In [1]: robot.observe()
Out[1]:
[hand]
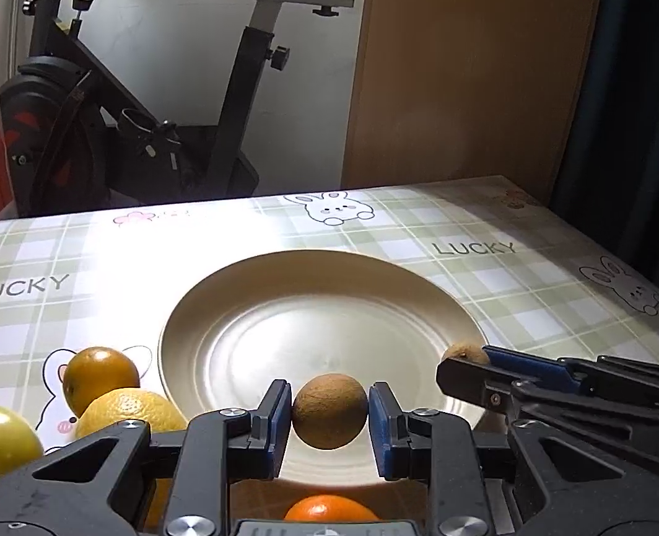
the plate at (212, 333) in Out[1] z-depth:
28.4 centimetres.
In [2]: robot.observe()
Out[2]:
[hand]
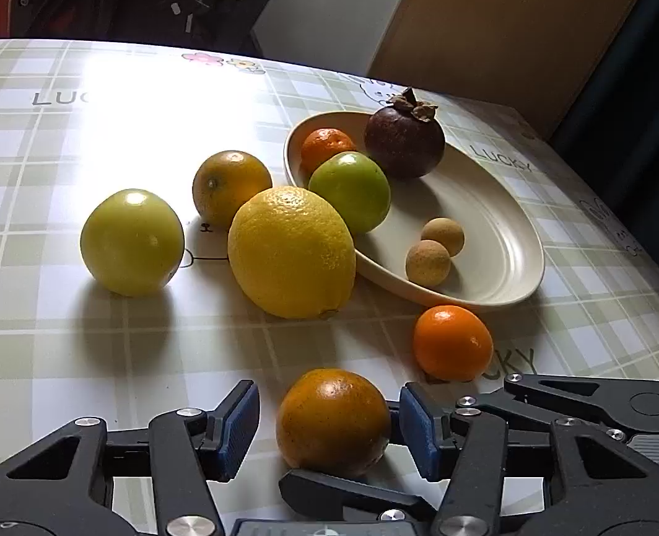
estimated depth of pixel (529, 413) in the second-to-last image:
15.5 centimetres.
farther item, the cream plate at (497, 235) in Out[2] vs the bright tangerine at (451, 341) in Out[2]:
The cream plate.
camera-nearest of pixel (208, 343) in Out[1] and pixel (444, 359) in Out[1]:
Pixel (444, 359) in Out[1].
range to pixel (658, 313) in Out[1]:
37.9 centimetres.
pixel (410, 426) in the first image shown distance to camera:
11.2 centimetres.
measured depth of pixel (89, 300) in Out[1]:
31.6 centimetres.
